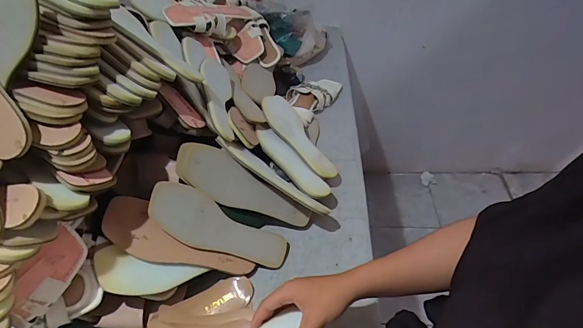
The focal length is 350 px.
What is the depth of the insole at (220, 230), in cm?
56.1
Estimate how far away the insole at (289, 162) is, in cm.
70.3
